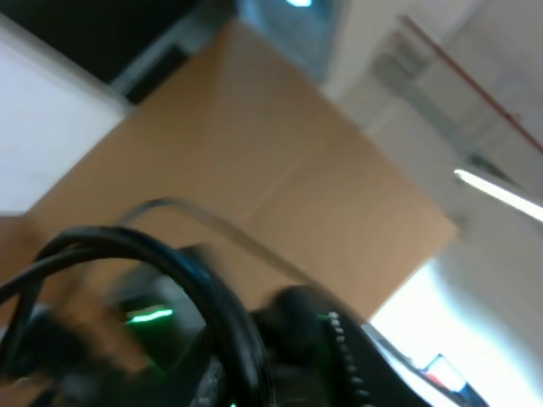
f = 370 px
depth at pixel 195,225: 0.94 m
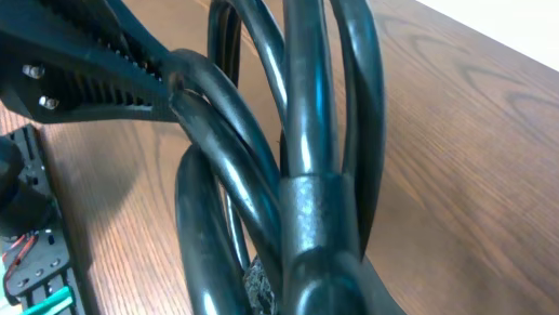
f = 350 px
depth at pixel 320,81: 0.07 m
